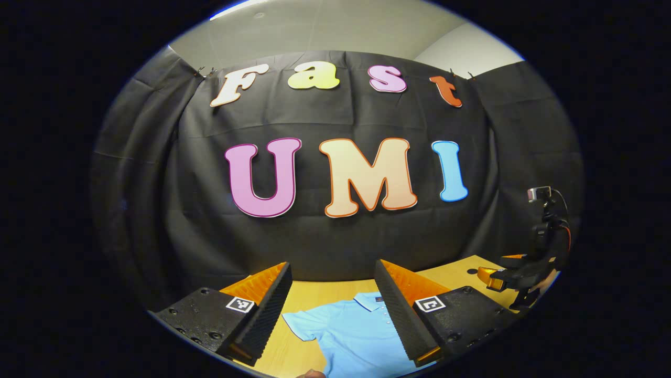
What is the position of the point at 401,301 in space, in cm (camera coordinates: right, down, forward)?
(3.9, 7.3, 7.3)

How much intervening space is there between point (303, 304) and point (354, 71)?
3.772 feet

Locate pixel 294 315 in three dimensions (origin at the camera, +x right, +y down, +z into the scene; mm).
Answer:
(-120, 408, 353)

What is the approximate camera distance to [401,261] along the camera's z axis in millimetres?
561

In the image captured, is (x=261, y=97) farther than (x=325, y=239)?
Yes

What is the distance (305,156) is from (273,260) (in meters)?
0.452

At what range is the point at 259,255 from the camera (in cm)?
55.0

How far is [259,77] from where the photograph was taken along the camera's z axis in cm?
62.6

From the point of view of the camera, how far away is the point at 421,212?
0.554m

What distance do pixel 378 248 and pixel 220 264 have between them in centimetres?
66.8

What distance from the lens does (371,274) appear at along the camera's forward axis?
0.562 meters

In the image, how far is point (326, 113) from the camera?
23.38 inches

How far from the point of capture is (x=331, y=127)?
0.584 m

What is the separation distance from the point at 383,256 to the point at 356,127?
55.9 centimetres

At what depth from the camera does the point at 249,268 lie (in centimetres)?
55.4

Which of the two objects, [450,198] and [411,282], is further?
[450,198]

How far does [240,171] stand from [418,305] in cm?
63.9

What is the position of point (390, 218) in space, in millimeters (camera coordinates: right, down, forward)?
(192, 102, 551)

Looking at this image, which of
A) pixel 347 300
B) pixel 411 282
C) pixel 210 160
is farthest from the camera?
pixel 210 160

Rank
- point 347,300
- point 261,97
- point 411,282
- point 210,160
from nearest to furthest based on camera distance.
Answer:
point 411,282 < point 347,300 < point 210,160 < point 261,97

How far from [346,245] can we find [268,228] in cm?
28.1

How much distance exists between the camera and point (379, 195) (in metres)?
0.553

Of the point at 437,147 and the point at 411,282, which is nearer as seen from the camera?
the point at 411,282
